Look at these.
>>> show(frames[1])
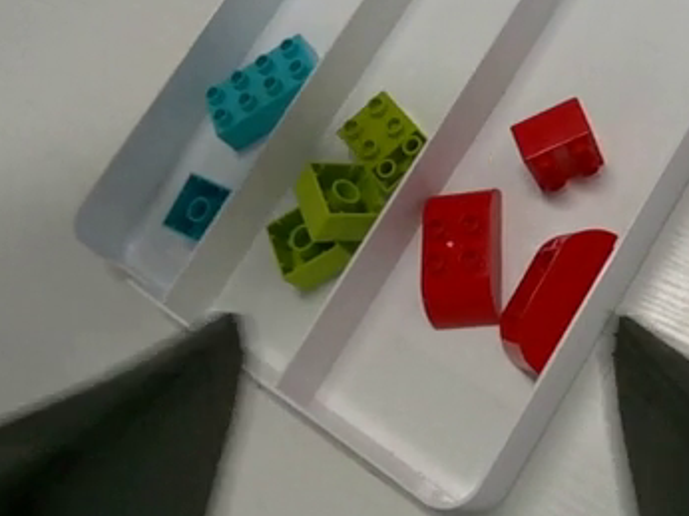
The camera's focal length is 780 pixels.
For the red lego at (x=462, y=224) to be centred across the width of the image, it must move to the left.
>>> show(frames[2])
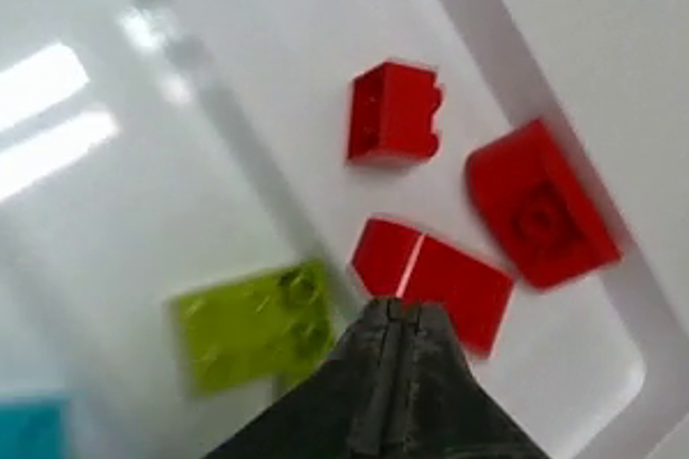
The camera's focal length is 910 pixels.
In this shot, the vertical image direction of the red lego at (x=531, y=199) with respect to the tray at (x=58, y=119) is down.
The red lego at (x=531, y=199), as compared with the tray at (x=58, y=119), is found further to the right in the image.
